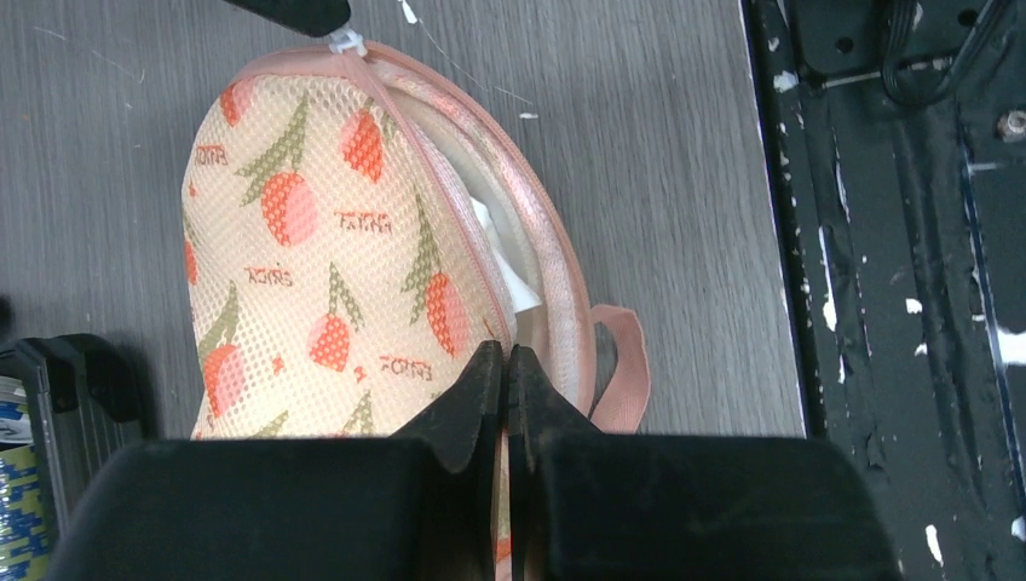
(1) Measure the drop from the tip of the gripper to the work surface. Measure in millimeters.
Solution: 86
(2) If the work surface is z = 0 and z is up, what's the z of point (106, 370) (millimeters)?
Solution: 29
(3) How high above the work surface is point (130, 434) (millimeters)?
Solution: 21
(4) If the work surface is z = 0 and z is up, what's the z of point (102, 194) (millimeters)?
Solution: 0
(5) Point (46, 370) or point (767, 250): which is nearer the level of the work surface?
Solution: point (767, 250)
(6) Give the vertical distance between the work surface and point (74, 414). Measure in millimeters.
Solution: 46
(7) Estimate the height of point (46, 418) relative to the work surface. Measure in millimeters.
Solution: 57
